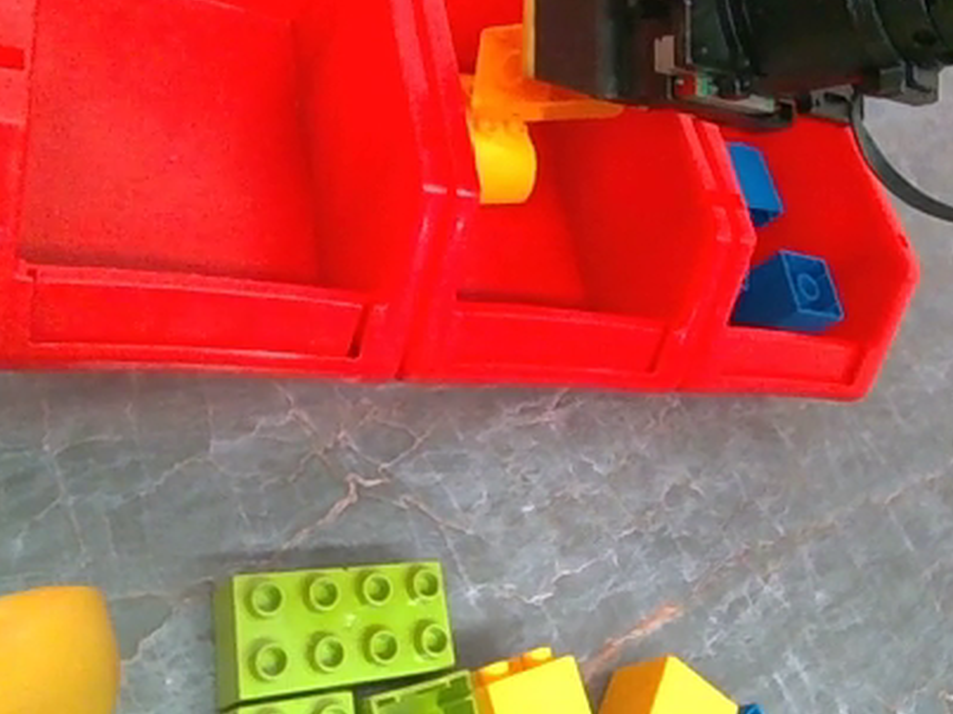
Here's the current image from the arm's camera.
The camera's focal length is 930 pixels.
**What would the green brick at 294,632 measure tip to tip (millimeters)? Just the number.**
65

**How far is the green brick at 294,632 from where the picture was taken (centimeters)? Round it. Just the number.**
25

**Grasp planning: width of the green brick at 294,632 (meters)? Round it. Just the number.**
0.03

